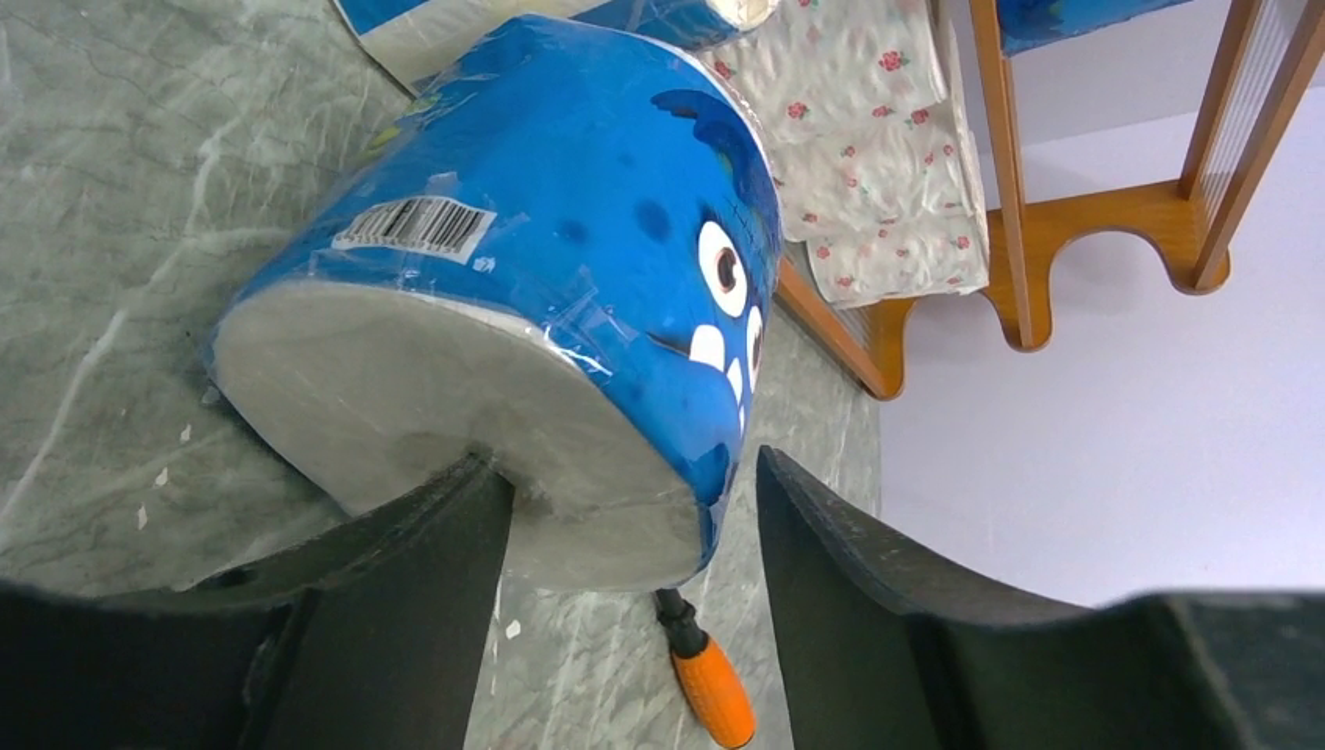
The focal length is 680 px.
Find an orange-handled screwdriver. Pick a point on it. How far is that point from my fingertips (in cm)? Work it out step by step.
Where the fingertips would meet: at (632, 458), depth ≈ 14.9 cm
Orange-handled screwdriver: at (705, 675), depth ≈ 31.9 cm
Forward = object depth - fingertip depth = 31.9 - 14.9 = 17.0 cm
Right of the fingertips ≈ 2.7 cm
Down from the fingertips ≈ 12.3 cm
Total distance = √(forward² + right² + down²) = √(17.0² + 2.7² + 12.3²) = 21.2 cm
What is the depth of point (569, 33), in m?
0.15
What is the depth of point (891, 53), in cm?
28.7
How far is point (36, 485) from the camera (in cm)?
12.8
